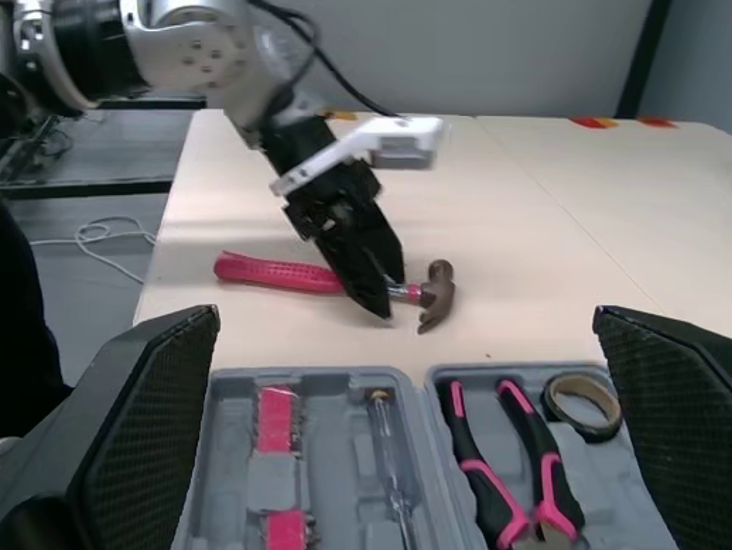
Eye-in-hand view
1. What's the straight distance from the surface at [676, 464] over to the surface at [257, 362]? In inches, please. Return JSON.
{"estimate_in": 11.4}
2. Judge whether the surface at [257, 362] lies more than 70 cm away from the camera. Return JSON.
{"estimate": false}
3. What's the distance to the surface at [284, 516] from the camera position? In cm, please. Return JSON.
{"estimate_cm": 24.1}
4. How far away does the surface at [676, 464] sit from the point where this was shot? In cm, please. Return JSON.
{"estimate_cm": 7.8}
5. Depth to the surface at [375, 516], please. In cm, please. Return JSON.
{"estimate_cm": 25.1}
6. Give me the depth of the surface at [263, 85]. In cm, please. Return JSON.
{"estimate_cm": 34.3}
